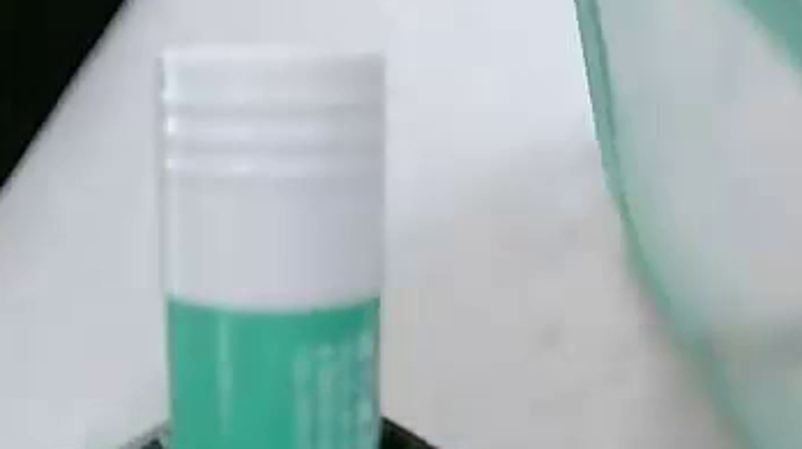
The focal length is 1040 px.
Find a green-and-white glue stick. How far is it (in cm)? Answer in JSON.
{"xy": [273, 229], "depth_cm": 9.7}
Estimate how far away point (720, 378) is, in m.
0.323
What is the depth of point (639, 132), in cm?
34.8
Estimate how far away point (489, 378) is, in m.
0.357
